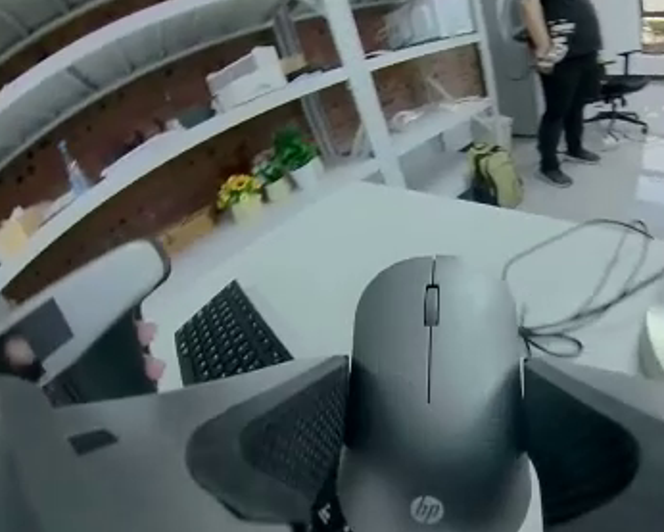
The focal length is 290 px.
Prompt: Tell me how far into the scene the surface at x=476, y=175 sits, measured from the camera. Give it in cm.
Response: The z-distance from the camera to the surface at x=476, y=175 is 157.5 cm.

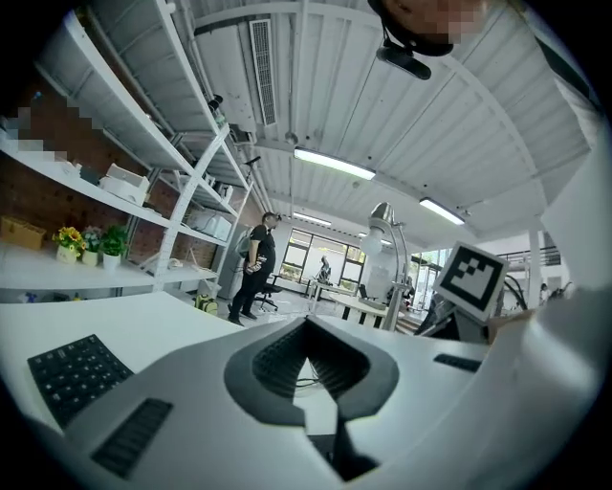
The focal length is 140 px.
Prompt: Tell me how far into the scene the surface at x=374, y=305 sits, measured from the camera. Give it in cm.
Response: The z-distance from the camera to the surface at x=374, y=305 is 170.8 cm.

